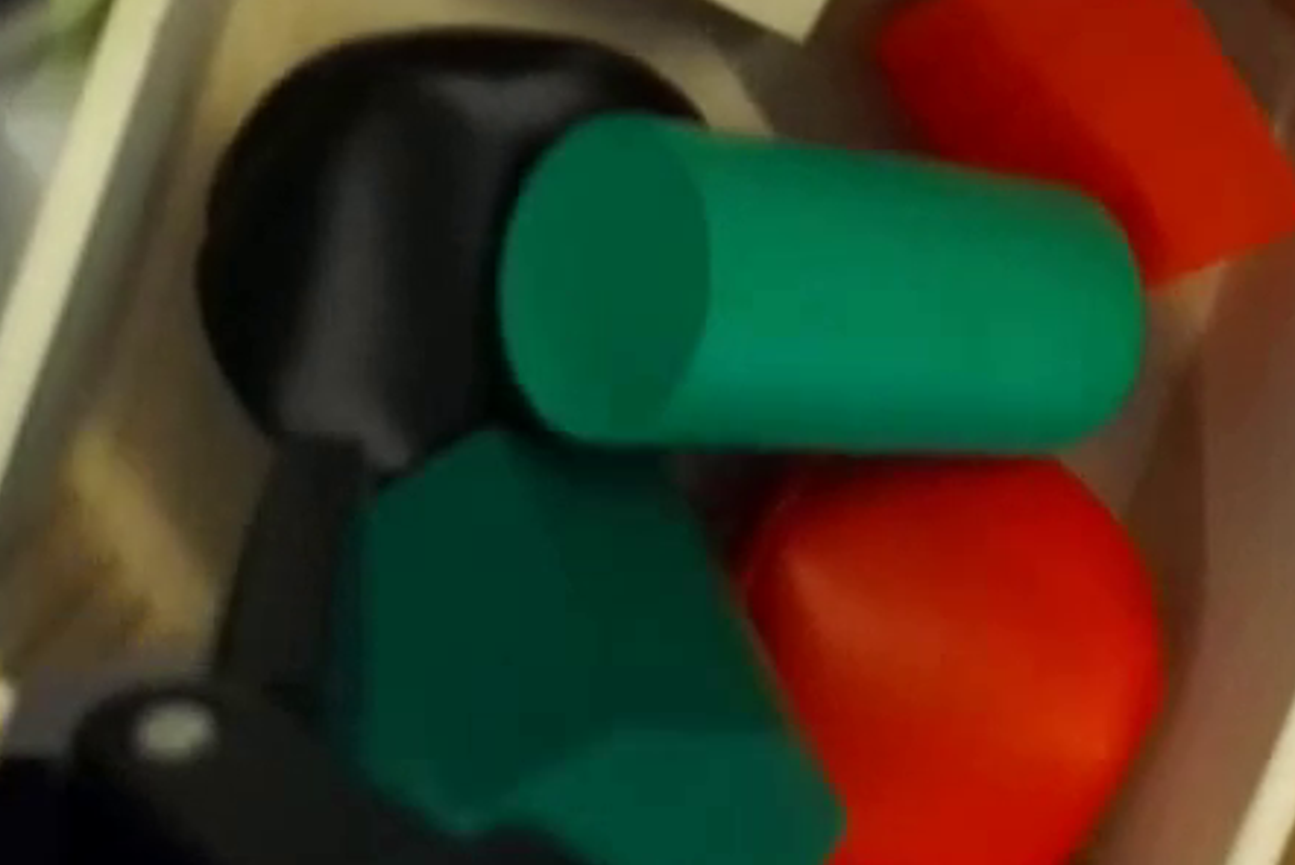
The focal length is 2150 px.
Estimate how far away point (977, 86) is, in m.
0.234
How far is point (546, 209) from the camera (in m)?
0.210
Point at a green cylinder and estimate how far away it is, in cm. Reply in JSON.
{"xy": [760, 291], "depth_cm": 19.8}
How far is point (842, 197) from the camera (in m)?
0.206
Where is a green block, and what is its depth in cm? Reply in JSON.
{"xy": [552, 667], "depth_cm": 19.0}
